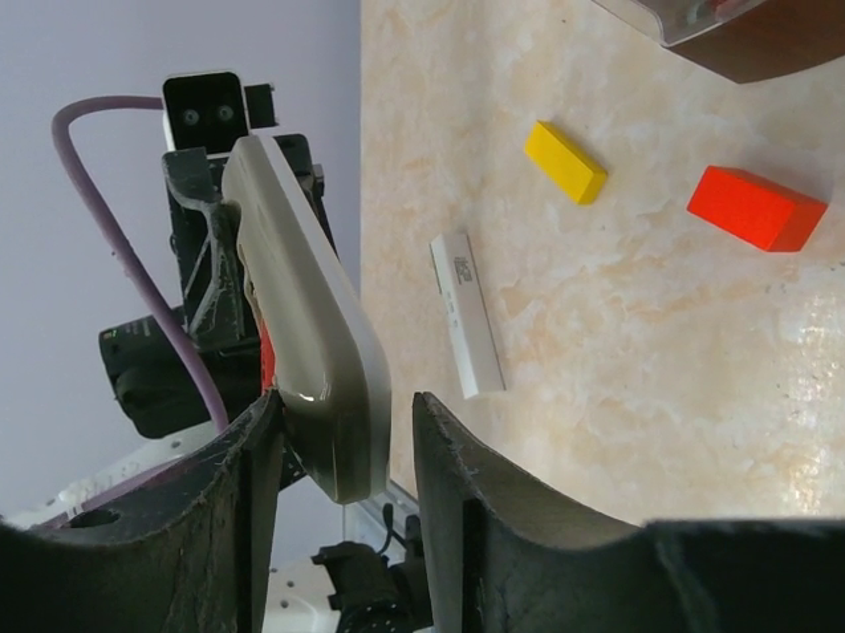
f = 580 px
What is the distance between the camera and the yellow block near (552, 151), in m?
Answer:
0.411 m.
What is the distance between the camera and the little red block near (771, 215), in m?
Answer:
0.265 m.
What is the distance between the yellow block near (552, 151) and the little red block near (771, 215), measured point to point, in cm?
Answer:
17.2 cm.
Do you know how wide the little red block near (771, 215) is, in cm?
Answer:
2.9 cm.
